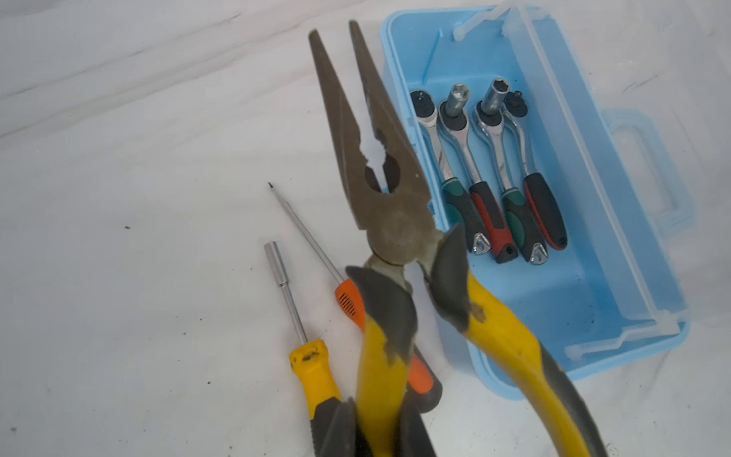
Prompt: Which is nearer in depth, the spot at pixel (720, 392) or the spot at pixel (377, 289)?
A. the spot at pixel (720, 392) B. the spot at pixel (377, 289)
Response: B

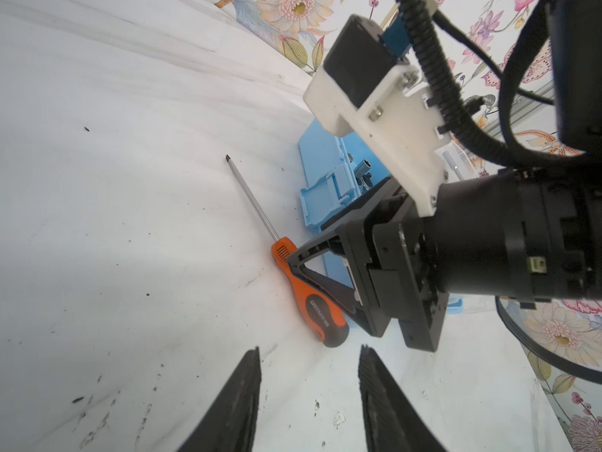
Prompt: Which is nearer in depth, the spot at pixel (204, 320) or the spot at pixel (379, 152)?
A. the spot at pixel (204, 320) B. the spot at pixel (379, 152)
Response: B

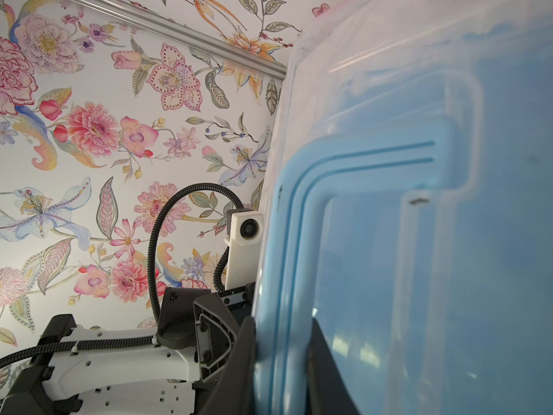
Prompt: Which is nearer in depth, the spot at pixel (185, 373) or the spot at pixel (171, 272)?
A. the spot at pixel (185, 373) B. the spot at pixel (171, 272)
Response: A

